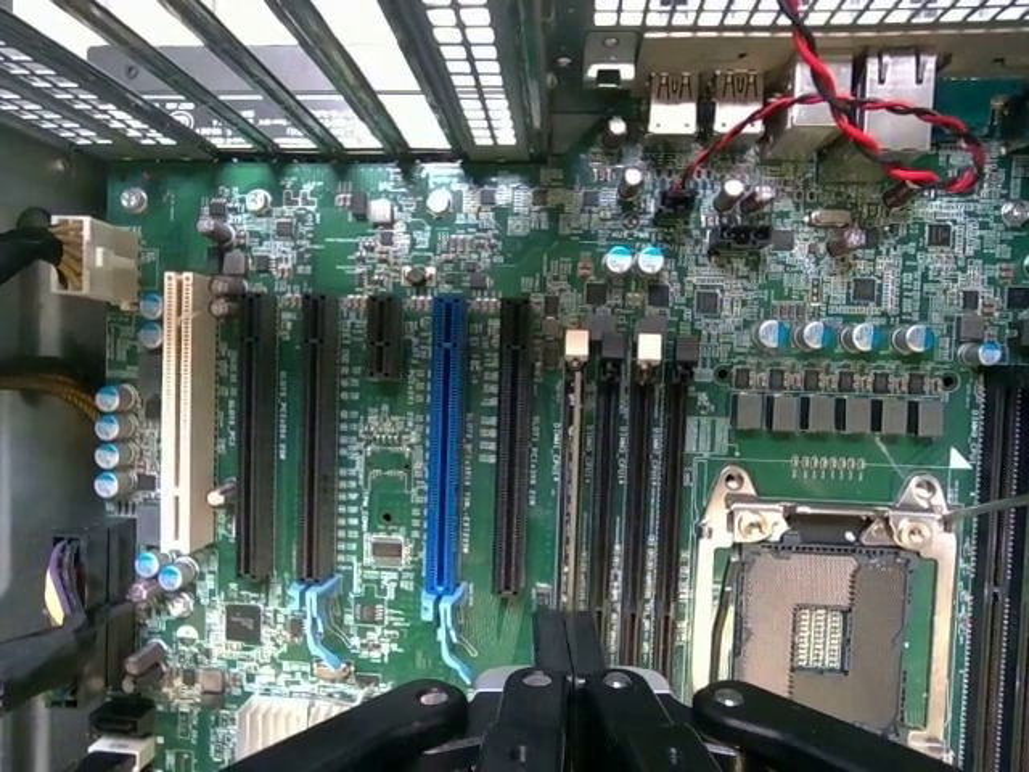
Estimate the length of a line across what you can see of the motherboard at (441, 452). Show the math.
Real size ~ 27.3 cm
Edges: (98, 458), (982, 445)
Size in the image = sqrt((982 - 98)**2 + (458 - 445)**2) = 884 px
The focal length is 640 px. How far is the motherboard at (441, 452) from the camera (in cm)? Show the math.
Depth = focal length * real size / size in the image = 640 * 27.3 / 884 = 19.8 cm
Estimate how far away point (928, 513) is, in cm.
18.5
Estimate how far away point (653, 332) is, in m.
0.189
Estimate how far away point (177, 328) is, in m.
0.190
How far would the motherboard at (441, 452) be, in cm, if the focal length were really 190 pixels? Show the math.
Depth = focal length * real size / size in the image = 190 * 27.3 / 884 = 5.9 cm
